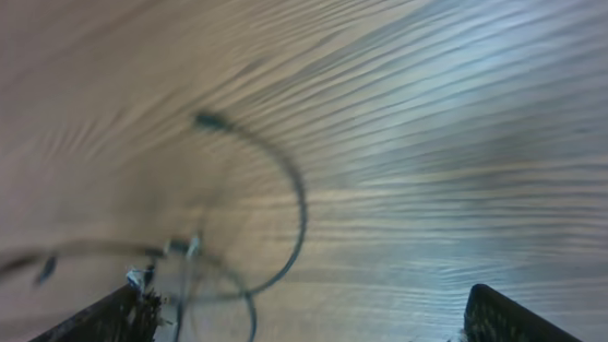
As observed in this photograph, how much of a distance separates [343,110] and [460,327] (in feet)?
0.626

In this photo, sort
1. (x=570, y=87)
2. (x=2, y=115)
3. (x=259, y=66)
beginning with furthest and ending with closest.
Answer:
(x=2, y=115)
(x=259, y=66)
(x=570, y=87)

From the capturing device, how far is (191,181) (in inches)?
14.46

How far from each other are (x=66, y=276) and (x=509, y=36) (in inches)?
23.48

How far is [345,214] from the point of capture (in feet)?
0.969

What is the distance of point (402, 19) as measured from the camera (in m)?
0.249

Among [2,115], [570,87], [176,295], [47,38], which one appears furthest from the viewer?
[2,115]

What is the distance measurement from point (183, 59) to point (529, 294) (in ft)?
1.155

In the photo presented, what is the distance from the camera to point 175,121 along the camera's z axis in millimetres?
364

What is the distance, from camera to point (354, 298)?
0.305 metres

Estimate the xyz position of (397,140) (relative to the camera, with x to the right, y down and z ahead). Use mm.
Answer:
(71, -23, 265)

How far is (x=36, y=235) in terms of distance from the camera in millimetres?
525

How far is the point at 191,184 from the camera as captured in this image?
368mm

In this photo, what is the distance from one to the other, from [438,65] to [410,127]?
47 millimetres

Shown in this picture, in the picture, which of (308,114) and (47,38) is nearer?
(308,114)

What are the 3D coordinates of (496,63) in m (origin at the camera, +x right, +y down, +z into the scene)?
(0.127, -0.071, 0.227)

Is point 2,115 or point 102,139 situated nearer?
point 102,139

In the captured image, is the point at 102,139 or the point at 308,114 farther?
the point at 102,139

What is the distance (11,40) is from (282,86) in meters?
0.411

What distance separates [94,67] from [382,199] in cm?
35.3

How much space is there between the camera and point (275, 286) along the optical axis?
0.342m

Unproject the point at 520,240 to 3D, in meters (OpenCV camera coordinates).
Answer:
(0.150, 0.048, 0.238)

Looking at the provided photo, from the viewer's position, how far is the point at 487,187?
242mm
